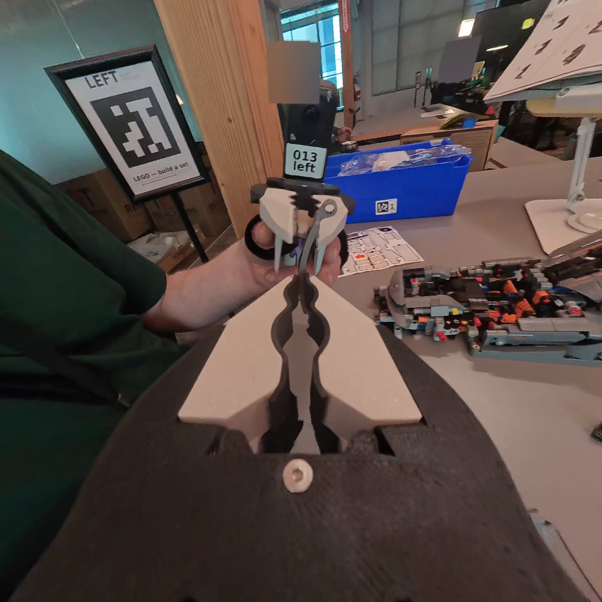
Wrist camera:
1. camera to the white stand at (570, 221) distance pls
40.2 cm.
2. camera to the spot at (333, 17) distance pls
468.7 cm.
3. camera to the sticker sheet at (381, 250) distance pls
44.4 cm.
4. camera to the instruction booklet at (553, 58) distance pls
36.6 cm.
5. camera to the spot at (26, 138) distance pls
138.5 cm.
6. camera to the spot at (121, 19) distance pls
178.0 cm.
